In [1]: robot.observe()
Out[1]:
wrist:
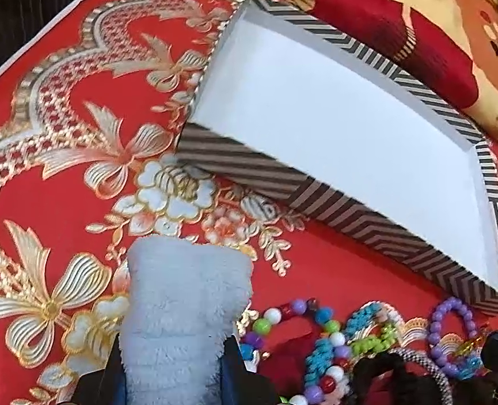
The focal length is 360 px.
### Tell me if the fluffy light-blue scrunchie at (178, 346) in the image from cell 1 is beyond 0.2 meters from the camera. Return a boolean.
False

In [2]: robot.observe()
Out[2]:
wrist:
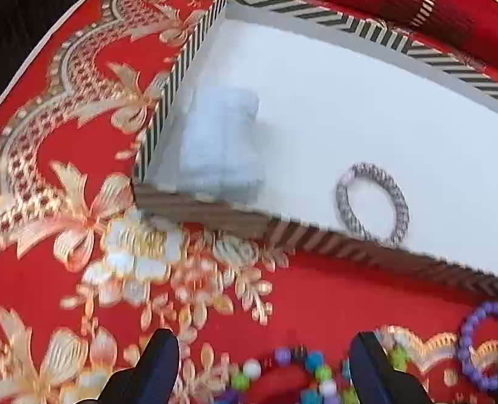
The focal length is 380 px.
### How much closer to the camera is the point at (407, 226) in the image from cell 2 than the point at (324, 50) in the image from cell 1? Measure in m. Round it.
0.12 meters

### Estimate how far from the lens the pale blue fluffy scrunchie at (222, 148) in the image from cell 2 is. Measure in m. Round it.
0.21 meters

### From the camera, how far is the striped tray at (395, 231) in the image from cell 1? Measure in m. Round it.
0.22 meters

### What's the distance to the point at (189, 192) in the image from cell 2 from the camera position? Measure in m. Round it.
0.19 meters

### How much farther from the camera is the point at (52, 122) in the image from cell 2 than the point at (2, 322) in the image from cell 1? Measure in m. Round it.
0.11 meters

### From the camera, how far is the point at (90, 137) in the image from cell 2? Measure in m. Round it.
0.25 meters

